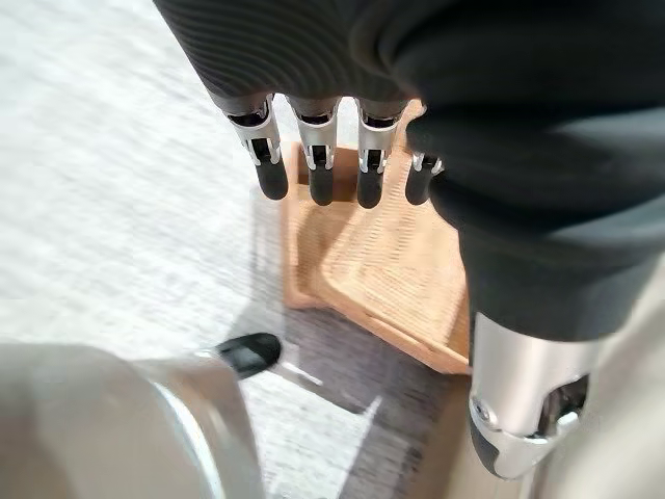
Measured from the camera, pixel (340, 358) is 595 millimeters away.
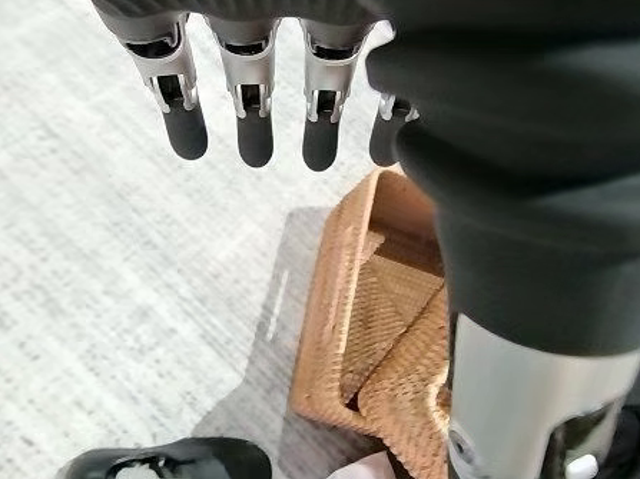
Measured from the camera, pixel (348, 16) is 88 millimeters away.
